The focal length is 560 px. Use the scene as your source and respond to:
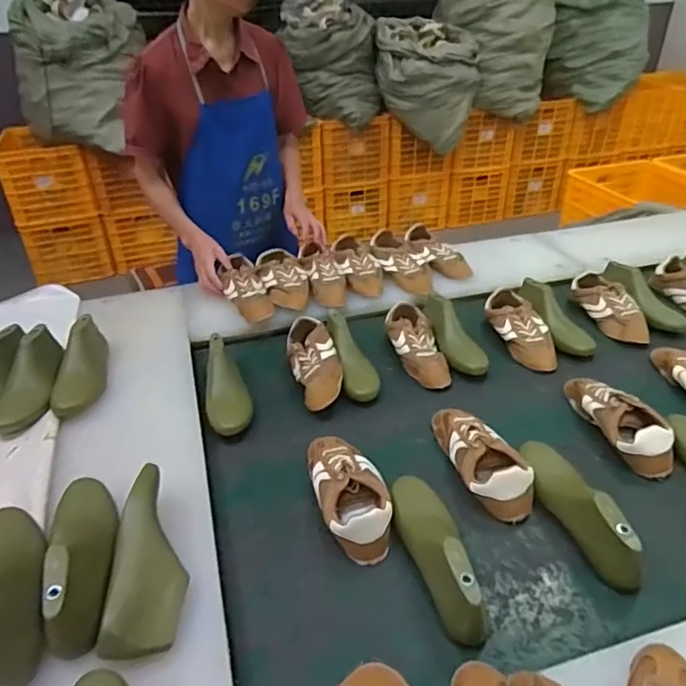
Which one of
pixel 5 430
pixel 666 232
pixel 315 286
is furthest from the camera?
pixel 666 232

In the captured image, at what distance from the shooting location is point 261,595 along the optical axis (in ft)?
2.512

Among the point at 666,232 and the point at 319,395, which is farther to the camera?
the point at 666,232

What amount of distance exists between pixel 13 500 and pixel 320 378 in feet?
1.716

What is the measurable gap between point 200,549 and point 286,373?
0.446m

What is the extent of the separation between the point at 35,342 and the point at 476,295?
0.972 m

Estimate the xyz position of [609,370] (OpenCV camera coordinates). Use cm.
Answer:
(55.3, 5.6, 115.6)

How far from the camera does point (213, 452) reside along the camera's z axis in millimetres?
951

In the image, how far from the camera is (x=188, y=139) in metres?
1.367

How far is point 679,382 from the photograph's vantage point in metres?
1.075

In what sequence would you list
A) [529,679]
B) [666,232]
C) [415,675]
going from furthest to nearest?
[666,232], [415,675], [529,679]

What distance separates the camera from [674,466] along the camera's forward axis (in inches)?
35.79

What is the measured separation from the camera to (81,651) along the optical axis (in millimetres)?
628

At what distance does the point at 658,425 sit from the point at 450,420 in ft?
1.110

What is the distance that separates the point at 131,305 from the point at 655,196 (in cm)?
205.8

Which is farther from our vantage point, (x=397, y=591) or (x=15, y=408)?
(x=15, y=408)

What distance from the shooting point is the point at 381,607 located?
2.396 ft

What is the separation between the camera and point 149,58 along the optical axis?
4.016 feet

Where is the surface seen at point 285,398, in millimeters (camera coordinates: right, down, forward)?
(-112, 107, 1074)

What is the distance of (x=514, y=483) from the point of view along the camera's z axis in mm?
824

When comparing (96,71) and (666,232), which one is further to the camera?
(96,71)

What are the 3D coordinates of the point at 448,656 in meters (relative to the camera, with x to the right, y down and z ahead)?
(0.125, 0.372, 0.661)

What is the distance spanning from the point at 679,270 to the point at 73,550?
4.692 ft
